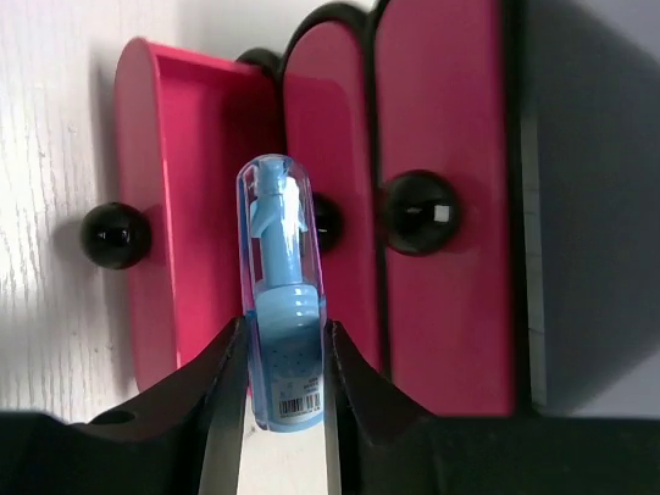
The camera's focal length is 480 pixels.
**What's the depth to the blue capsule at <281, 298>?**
14.3 cm

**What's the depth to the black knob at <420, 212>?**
15.8 cm

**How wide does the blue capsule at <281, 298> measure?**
2.6 cm

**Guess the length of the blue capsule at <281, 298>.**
8.7 cm

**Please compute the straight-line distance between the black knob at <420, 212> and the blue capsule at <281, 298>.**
5.5 cm

